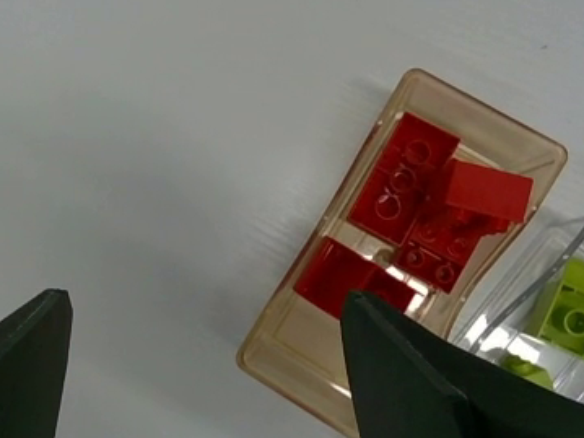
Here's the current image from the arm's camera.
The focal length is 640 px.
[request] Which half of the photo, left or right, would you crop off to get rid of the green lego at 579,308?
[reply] right
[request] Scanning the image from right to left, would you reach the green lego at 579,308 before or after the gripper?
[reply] before
